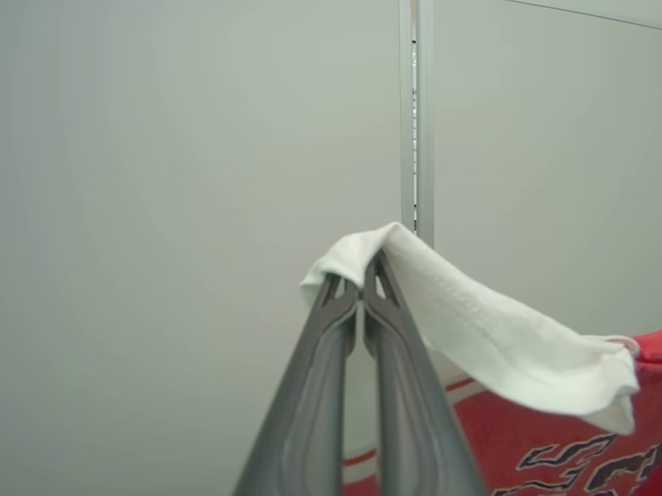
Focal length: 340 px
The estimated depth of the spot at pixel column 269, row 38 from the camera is 61.2 cm.
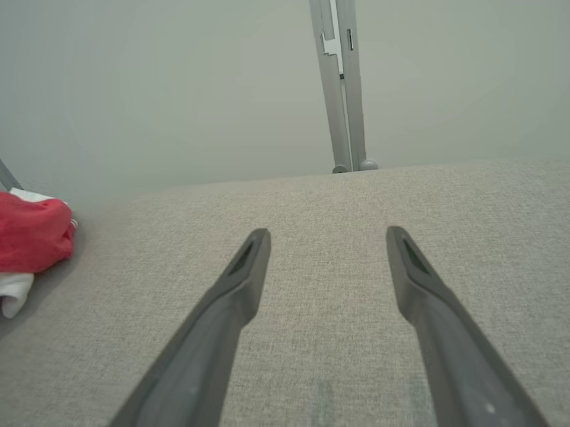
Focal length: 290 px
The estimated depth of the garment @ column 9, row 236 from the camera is 26.1 cm.
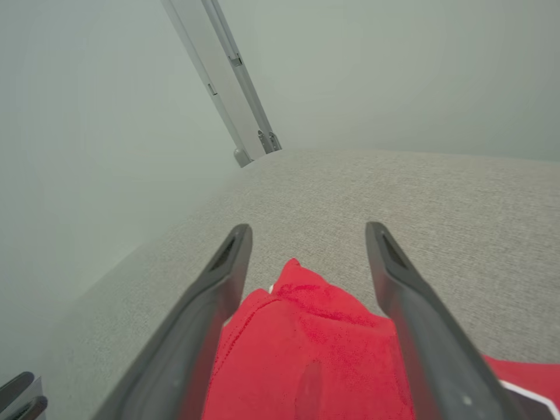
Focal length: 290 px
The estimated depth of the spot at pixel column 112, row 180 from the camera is 75.3 cm.
